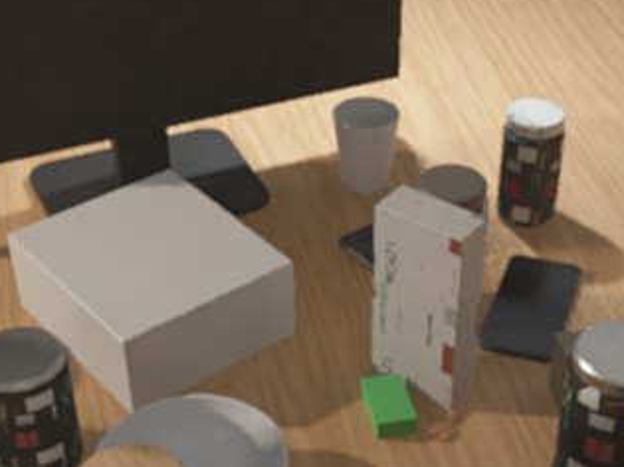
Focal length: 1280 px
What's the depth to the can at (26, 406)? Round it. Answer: ~0.96m
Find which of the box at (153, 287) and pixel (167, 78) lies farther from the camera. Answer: pixel (167, 78)
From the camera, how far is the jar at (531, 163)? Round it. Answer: ~1.25m
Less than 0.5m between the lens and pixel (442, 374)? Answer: no
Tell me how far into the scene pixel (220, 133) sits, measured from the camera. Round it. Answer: ~1.43m
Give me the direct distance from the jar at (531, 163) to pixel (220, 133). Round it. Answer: ~0.37m
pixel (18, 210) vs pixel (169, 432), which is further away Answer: pixel (18, 210)
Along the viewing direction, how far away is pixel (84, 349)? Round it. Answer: ~1.11m
